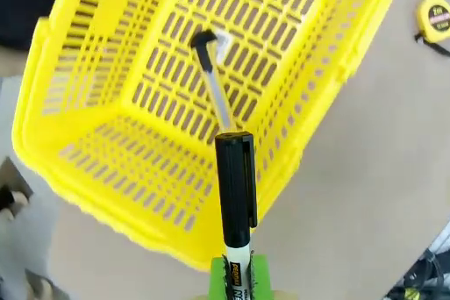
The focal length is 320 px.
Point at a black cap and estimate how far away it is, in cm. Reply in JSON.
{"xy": [233, 146], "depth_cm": 12.1}
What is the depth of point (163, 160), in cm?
38.9
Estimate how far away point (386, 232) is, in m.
0.452
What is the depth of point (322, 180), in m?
0.441
